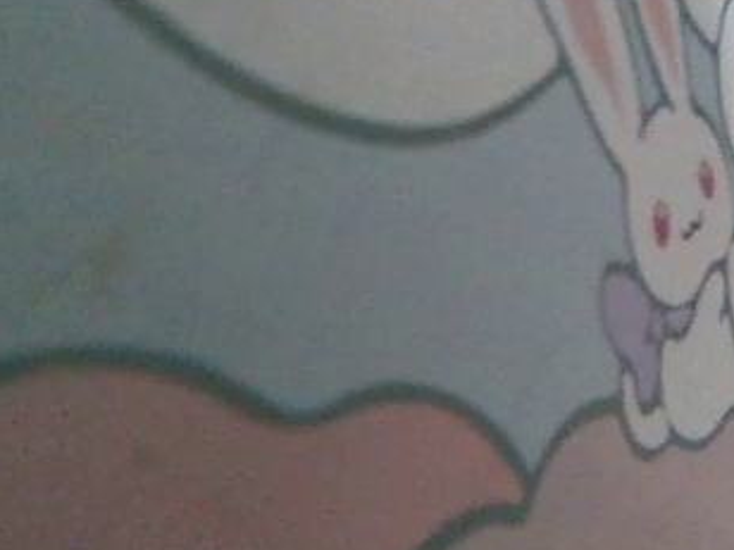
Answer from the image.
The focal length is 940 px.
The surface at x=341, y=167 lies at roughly 40 mm from the camera.
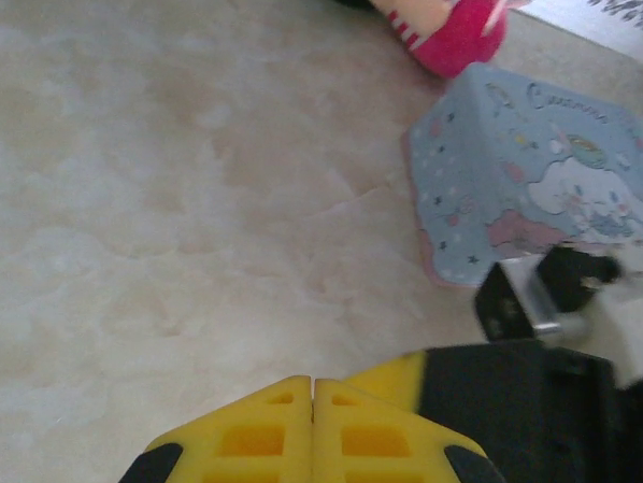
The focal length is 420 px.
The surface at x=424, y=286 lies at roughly 283 mm from the camera.
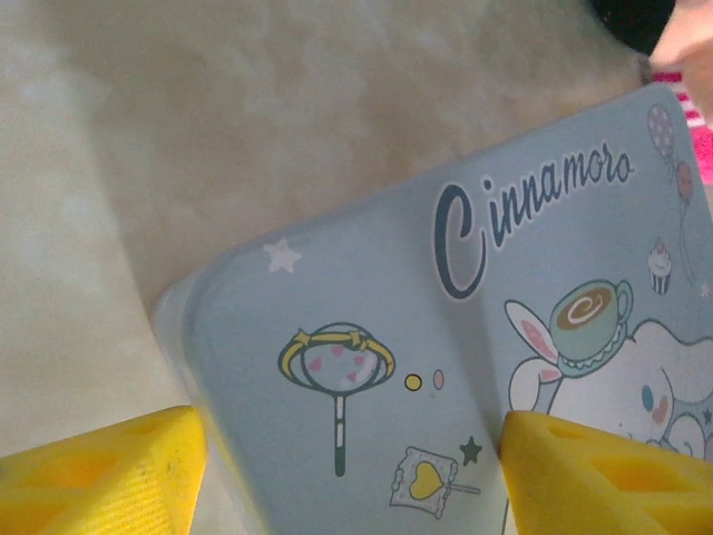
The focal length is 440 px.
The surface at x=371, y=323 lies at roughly 82 mm from the camera.
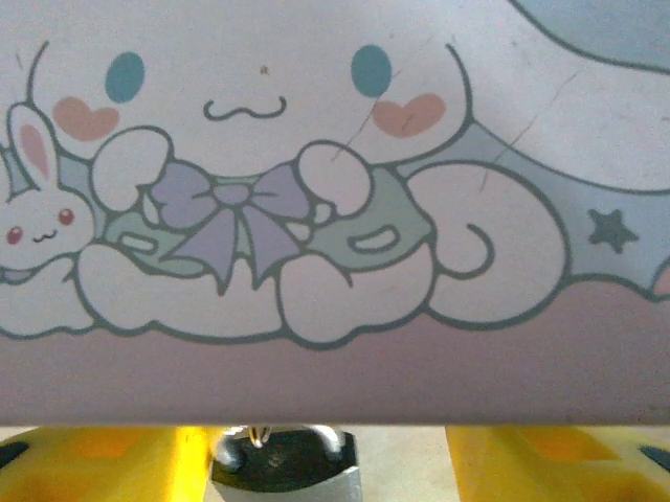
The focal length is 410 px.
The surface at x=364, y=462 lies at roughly 111 mm from the camera.
